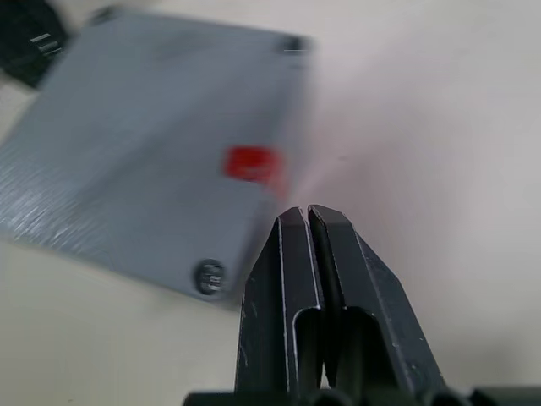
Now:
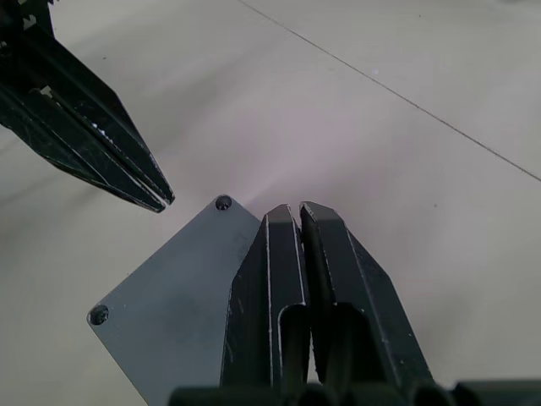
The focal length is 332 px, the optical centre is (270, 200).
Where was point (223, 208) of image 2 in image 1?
moved
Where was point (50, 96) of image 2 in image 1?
out of view
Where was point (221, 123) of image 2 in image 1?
out of view
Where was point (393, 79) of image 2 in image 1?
out of view
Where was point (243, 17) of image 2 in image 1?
out of view
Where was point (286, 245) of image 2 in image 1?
on the gripper
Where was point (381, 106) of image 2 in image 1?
out of view
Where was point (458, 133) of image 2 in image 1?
out of view
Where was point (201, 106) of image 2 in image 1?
out of view
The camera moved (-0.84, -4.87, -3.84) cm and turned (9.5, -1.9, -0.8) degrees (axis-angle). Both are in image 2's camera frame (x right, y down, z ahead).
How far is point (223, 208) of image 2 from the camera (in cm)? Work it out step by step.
Same point in image 1: it moved, so can't triangulate
Depth ≈ 14.2 cm
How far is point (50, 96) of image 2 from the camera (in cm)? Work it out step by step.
Same point in image 1: out of view, so can't triangulate
Depth ≈ 11.9 cm
